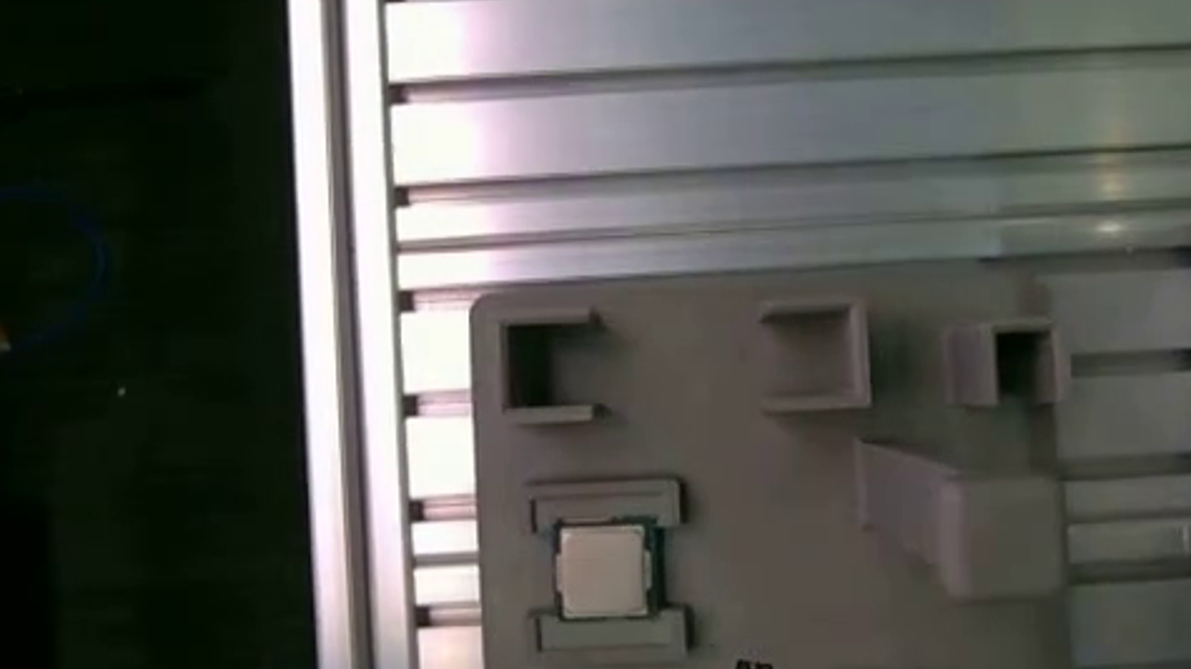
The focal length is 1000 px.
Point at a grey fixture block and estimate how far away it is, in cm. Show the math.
Pixel: (1001, 359)
Endpoints: (946, 365), (1067, 360)
Apparent size = sqrt((1067 - 946)**2 + (365 - 360)**2) = 121 px
Physical size ~ 4.4 cm
Depth = focal length * physical size / apparent size = 1000 * 4.4 / 121 = 36.4 cm
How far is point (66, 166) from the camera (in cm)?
121.9
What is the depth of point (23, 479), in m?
1.204
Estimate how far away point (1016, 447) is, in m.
0.375
